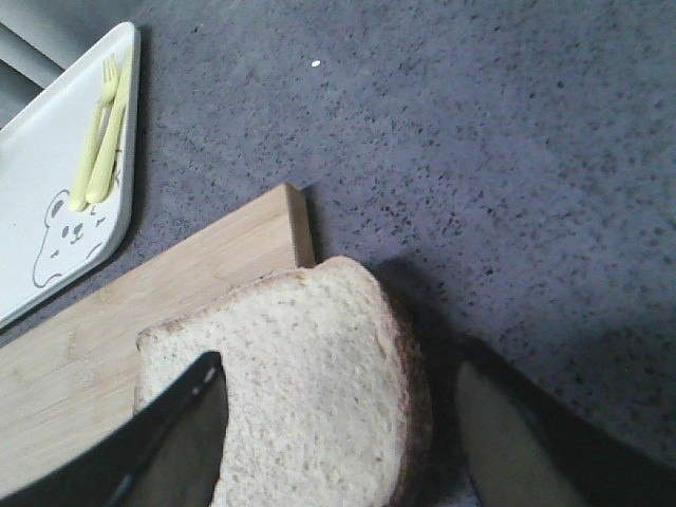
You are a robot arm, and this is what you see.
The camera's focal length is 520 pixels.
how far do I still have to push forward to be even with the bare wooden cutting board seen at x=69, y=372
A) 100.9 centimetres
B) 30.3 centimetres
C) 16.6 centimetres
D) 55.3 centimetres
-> C
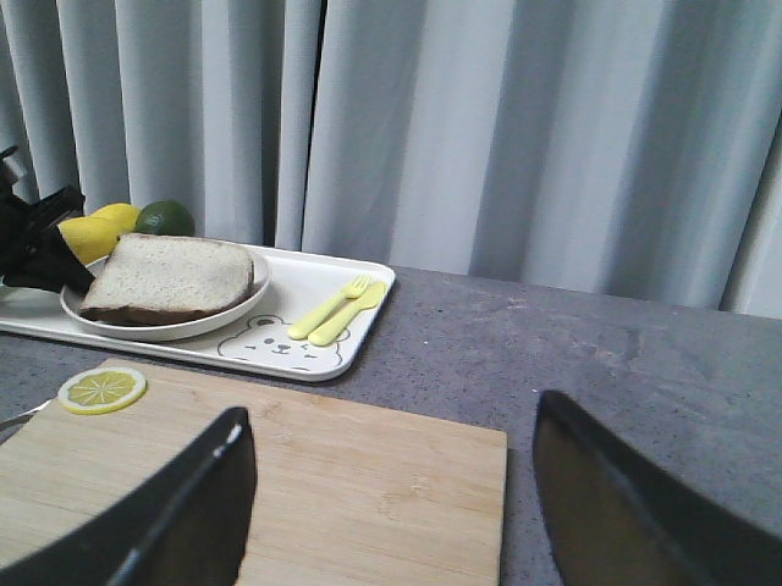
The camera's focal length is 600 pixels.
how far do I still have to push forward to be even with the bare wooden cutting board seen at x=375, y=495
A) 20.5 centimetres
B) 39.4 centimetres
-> A
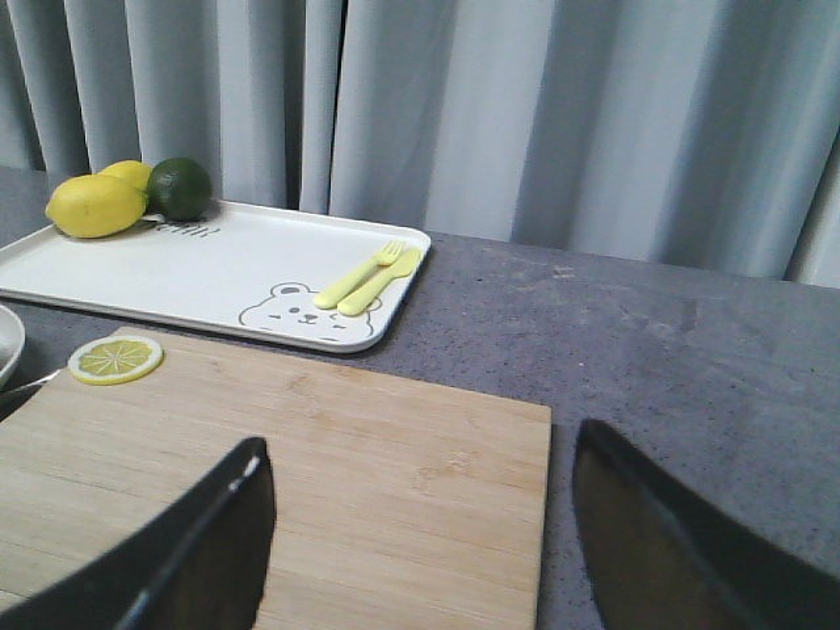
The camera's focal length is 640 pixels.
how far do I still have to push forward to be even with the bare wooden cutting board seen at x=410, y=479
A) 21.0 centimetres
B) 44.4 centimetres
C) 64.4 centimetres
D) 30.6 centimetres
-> A
